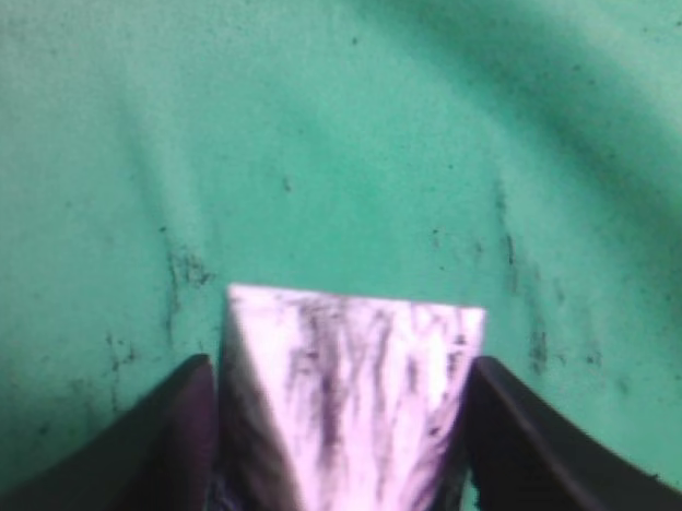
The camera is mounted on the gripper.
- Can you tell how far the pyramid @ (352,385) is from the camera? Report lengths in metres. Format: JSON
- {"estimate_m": 0.105}
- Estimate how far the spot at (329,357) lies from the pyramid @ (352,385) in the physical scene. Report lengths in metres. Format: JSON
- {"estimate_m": 0.007}
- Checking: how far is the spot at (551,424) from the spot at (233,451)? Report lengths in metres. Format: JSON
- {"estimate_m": 0.061}
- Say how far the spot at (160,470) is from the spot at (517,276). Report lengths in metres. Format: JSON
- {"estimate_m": 0.087}
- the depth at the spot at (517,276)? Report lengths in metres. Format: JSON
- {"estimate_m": 0.129}
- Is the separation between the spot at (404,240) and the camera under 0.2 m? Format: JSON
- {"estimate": true}
